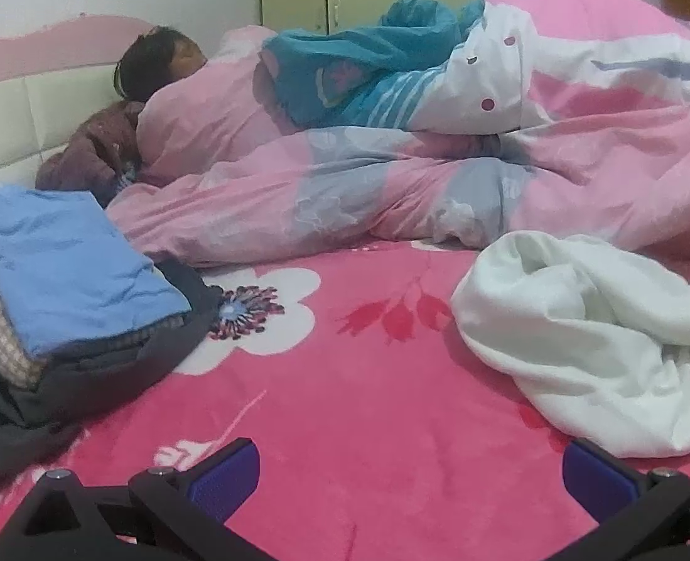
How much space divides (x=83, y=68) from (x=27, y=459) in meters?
1.05

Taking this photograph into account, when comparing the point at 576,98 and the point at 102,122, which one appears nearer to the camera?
the point at 576,98

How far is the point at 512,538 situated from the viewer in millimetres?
244

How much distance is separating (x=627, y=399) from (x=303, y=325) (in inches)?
14.08

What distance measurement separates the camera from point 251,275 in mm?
674

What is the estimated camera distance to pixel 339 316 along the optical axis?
562mm

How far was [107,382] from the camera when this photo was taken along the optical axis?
14.94 inches

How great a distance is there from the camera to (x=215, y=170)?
0.95 m

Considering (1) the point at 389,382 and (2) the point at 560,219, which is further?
(2) the point at 560,219

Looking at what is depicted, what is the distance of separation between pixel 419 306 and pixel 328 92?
1.764 ft

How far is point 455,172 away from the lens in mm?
771

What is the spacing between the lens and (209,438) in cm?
35.6

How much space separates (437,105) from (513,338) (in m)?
0.55

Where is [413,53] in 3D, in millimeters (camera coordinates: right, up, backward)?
(118, 444, -832)

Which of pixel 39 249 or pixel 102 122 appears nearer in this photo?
pixel 39 249

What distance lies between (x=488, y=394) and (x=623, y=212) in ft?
1.32

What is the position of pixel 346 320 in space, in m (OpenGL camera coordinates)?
(0.001, -0.047, -0.548)

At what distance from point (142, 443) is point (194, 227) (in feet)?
1.30

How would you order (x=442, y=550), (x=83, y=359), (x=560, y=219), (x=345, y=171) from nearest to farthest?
(x=442, y=550) → (x=83, y=359) → (x=560, y=219) → (x=345, y=171)

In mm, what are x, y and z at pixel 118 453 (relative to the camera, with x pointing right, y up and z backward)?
(-192, -135, -337)

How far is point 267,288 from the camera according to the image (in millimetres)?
637

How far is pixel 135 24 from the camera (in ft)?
3.79

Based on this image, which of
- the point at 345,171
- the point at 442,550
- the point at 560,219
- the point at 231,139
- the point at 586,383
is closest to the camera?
the point at 442,550
